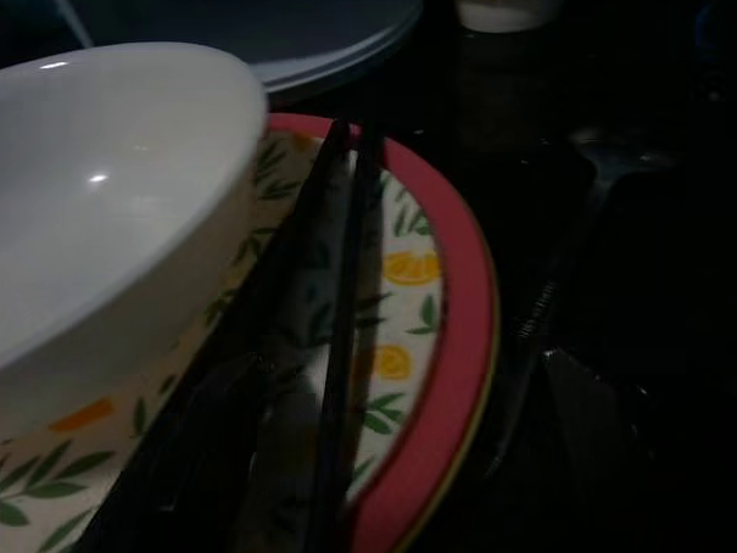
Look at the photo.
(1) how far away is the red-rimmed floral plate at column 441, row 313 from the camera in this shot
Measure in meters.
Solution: 0.128
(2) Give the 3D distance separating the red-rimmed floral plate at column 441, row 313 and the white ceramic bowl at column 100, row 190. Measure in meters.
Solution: 0.139
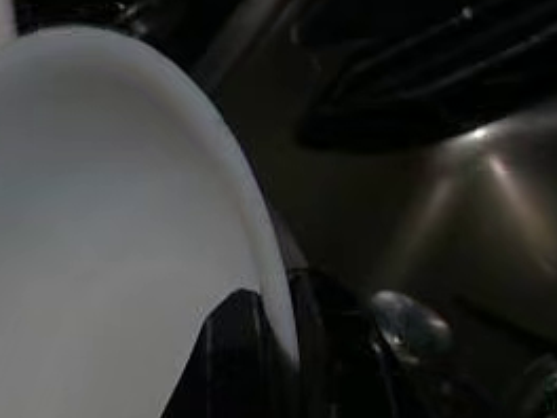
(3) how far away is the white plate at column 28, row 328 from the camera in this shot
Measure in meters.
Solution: 0.170
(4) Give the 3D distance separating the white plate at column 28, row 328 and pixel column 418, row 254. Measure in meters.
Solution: 0.416
